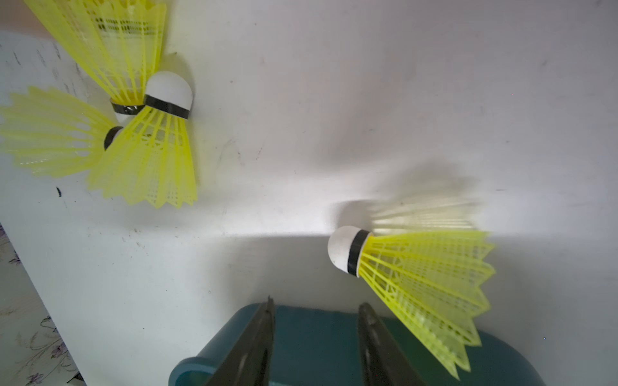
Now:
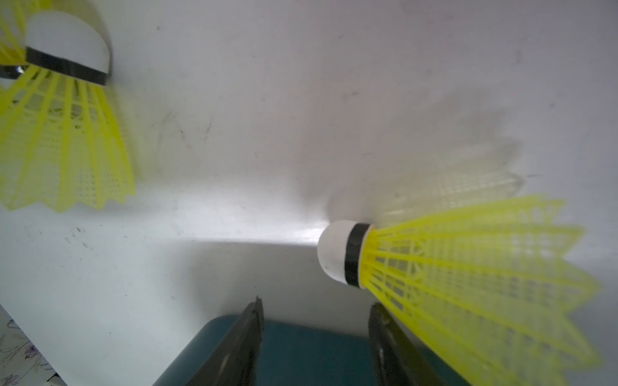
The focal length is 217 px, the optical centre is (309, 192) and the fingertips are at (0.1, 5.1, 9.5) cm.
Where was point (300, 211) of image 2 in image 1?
[323, 214]
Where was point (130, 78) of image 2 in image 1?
[204, 113]
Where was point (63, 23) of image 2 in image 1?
[170, 79]
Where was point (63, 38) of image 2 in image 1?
[169, 89]
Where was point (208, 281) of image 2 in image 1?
[242, 275]
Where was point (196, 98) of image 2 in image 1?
[253, 130]
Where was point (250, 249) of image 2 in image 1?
[280, 246]
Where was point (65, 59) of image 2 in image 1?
[168, 102]
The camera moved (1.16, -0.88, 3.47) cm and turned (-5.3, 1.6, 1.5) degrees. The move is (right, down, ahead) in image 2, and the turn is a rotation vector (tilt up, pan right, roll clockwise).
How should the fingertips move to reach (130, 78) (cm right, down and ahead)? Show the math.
In image 1: (204, 113)
Lens distortion: small
Without the rotation = (204, 113) rotated by (5.3, -1.6, -1.5) degrees = (190, 91)
Parallax in x = 190 − 130 = 60 px
Pixels from centre = 190 − 309 = -119 px
Depth = (focal length × move right − pixels from centre × move ahead) ÷ parallax = (217 × 1.16 − (-119) × 3.47) ÷ 60 = (251.72 − (-412.93)) ÷ 60 = 664.65 ÷ 60 = 11.1 cm
Right of the camera ≈ -9.2 cm
Down from the camera ≈ -5.4 cm
From the fingertips = (right, down, depth) − fingertips = (-9.2, -5.4, 11.1) − (0.1, 5.1, 9.5) = (-9.3, -10.5, 1.6) cm
Is that point where the fingertips would close? no
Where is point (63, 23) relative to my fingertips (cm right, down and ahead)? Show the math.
In image 1: (170, 79)
Lens distortion: small
Without the rotation = (170, 79) rotated by (5.3, -1.6, -1.5) degrees = (150, 54)
Parallax in x = 150 − 63 = 87 px
Pixels from centre = 150 − 309 = -159 px
Depth = (focal length × move right − pixels from centre × move ahead) ÷ parallax = (217 × 1.16 − (-159) × 3.47) ÷ 87 = (251.72 − (-551.73)) ÷ 87 = 803.45 ÷ 87 = 9.2 cm
Right of the camera ≈ -10.5 cm
Down from the camera ≈ -6.7 cm
From the fingertips = (right, down, depth) − fingertips = (-10.5, -6.7, 9.2) − (0.1, 5.1, 9.5) = (-10.6, -11.8, -0.3) cm
Is that point where the fingertips would close? no
